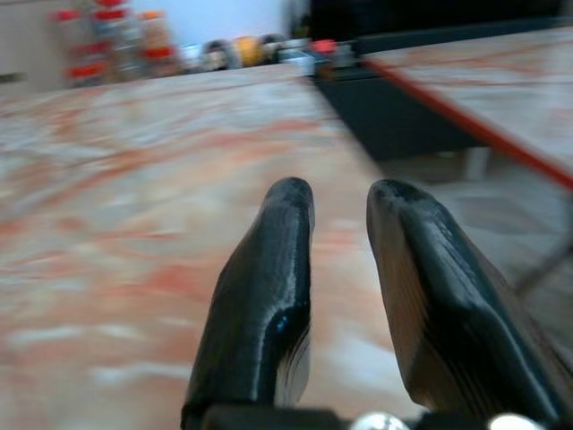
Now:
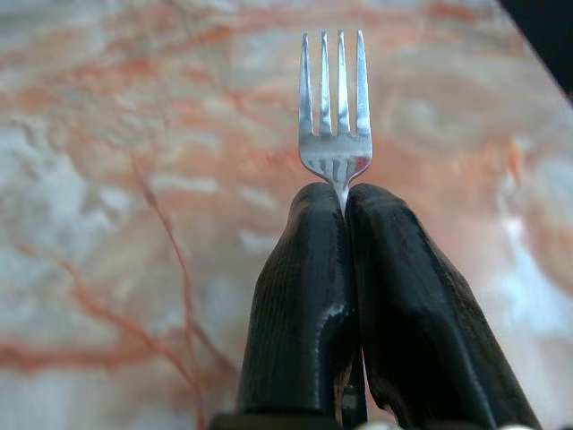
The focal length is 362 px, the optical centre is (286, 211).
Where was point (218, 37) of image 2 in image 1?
[94, 183]
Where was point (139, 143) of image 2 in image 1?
[3, 303]
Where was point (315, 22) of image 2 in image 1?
[182, 154]
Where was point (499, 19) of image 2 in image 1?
[331, 124]
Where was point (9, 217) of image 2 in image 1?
out of view
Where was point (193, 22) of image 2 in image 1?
[72, 173]
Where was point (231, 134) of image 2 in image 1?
[96, 274]
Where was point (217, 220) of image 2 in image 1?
[73, 362]
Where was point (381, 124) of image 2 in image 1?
[231, 234]
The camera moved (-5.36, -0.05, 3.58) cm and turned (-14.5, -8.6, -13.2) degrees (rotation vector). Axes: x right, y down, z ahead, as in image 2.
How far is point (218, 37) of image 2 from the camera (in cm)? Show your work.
Same point in image 1: (94, 183)
Lens distortion: small
With the camera's turn undone = (94, 183) rotated by (14.5, 8.6, 13.2) degrees = (170, 54)
Shift in x = 170 - 218 = -48 px
Pixels from centre = 170 - 286 = -116 px
Depth = (focal length * move right - pixels from centre * move ahead) / shift = (362 * (-5.36) - (-116) * 3.58) / (-48) = (-1940.32 - (-415.28)) / (-48) = -1525.04 / (-48) = 31.8 cm
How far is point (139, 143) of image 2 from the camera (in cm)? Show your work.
Same point in image 1: (3, 303)
Lens distortion: small
With the camera's turn undone = (3, 303) rotated by (14.5, 8.6, 13.2) degrees = (82, 152)
Shift in x = 82 - 139 = -57 px
Pixels from centre = 82 - 286 = -204 px
Depth = (focal length * move right - pixels from centre * move ahead) / shift = (362 * (-5.36) - (-204) * 3.58) / (-57) = (-1940.32 - (-730.32)) / (-57) = -1210 / (-57) = 21.2 cm
